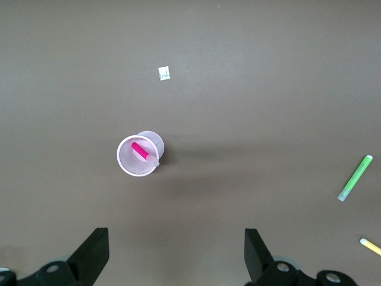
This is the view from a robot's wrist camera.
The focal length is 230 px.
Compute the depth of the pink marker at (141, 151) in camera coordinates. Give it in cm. That's 53.9 centimetres.
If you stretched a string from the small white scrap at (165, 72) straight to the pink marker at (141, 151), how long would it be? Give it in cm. Somewhere around 19.2 centimetres.
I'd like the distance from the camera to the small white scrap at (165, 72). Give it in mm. Roughly 545 millimetres.
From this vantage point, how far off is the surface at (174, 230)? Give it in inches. 24.6 inches or so.
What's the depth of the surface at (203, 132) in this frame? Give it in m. I'd say 0.570 metres.
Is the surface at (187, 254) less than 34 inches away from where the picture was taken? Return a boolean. True
